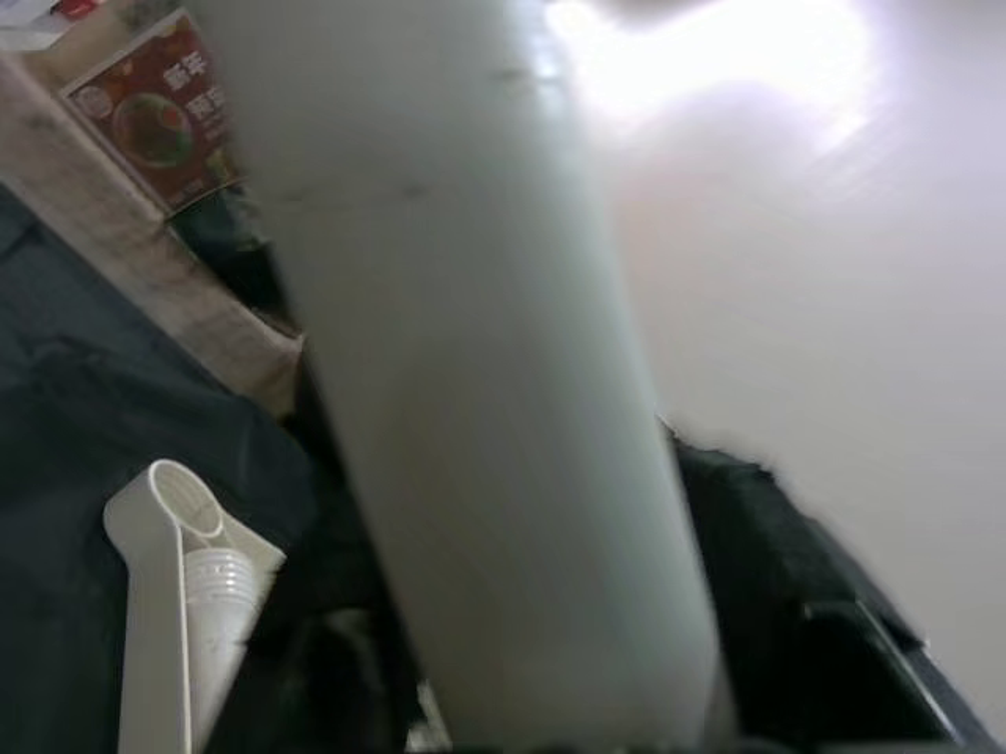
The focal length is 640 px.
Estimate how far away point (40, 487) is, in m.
0.326
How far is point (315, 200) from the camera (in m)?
0.058
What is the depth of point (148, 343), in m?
0.553
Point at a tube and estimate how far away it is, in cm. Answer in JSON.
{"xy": [470, 377], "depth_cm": 5.4}
